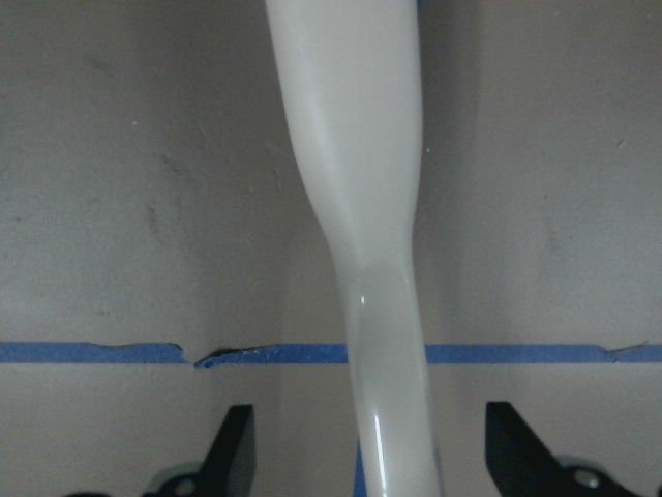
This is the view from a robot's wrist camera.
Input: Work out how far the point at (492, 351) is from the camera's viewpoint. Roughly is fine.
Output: 22 cm.
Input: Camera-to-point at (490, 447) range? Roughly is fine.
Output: 15 cm.
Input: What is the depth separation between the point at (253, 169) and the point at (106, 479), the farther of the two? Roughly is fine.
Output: 4 cm.
